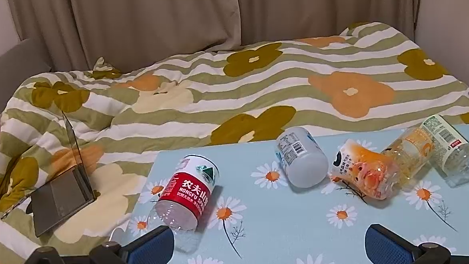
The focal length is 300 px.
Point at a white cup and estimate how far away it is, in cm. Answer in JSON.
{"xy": [301, 156], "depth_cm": 40.3}
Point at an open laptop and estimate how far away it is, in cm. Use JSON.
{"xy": [63, 187], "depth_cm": 78.5}
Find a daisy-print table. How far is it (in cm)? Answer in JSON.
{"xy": [315, 243], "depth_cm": 36.1}
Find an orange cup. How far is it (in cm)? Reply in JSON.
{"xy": [367, 168], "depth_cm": 37.5}
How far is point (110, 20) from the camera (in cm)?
134.8
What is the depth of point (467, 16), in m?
0.945
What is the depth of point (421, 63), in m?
1.053
